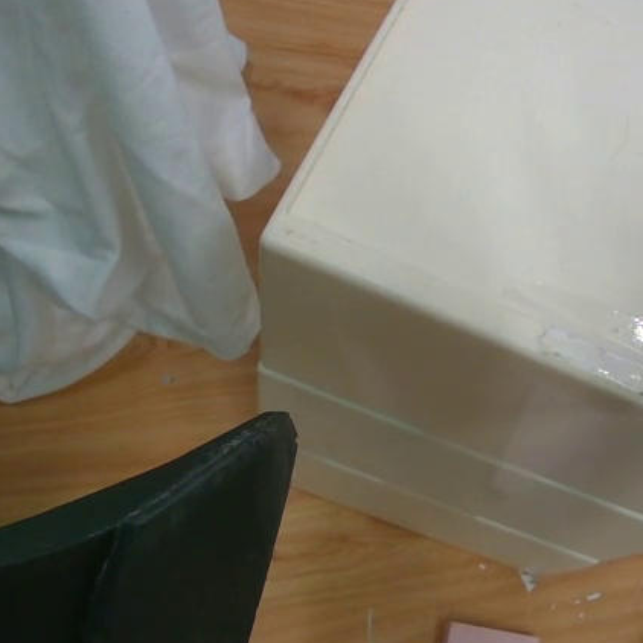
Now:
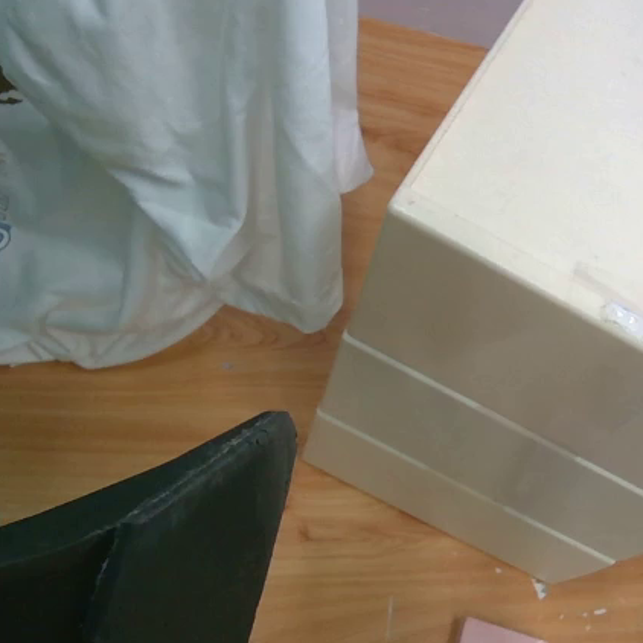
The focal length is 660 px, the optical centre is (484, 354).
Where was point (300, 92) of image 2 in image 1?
[136, 104]
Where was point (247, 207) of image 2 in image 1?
[122, 234]
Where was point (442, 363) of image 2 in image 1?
[373, 394]
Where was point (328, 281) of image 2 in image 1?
[236, 305]
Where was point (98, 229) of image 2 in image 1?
out of view
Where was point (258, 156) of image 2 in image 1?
[115, 178]
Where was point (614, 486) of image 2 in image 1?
[586, 502]
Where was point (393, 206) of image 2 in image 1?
[268, 238]
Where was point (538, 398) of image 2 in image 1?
[486, 426]
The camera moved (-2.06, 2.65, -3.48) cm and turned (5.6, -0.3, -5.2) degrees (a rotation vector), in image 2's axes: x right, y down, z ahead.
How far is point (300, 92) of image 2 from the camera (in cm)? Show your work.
In image 1: (136, 104)
Lens distortion: small
Without the rotation = (136, 104) rotated by (-5.6, 0.3, 5.2) degrees = (172, 147)
Disparity in x = 172 − 300 = -128 px
Pixels from centre = 172 − 484 = -312 px
Depth = (focal length × move right − pixels from centre × move ahead) / disparity = (660 × (-2.06) − (-312) × (-3.48)) / (-128) = (-1359.6 − 1085.76) / (-128) = -2445.36 / (-128) = 19.1 cm
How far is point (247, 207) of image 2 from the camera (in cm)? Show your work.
In image 1: (122, 234)
Lens distortion: small
Without the rotation = (122, 234) rotated by (-5.6, 0.3, 5.2) degrees = (141, 268)
Disparity in x = 141 − 247 = -106 px
Pixels from centre = 141 − 484 = -343 px
Depth = (focal length × move right − pixels from centre × move ahead) / disparity = (660 × (-2.06) − (-343) × (-3.48)) / (-106) = (-1359.6 − 1193.64) / (-106) = -2553.24 / (-106) = 24.1 cm
